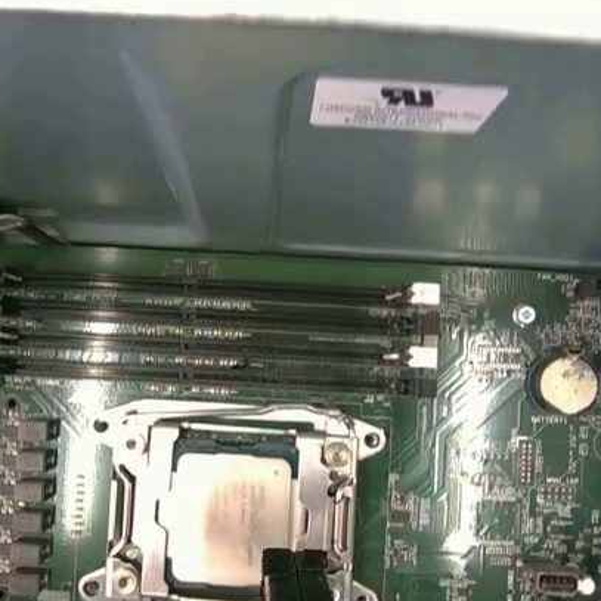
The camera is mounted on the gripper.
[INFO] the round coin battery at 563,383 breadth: 0.9 inches
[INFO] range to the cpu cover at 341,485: 7.8 inches
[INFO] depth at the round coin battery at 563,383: 7.8 inches
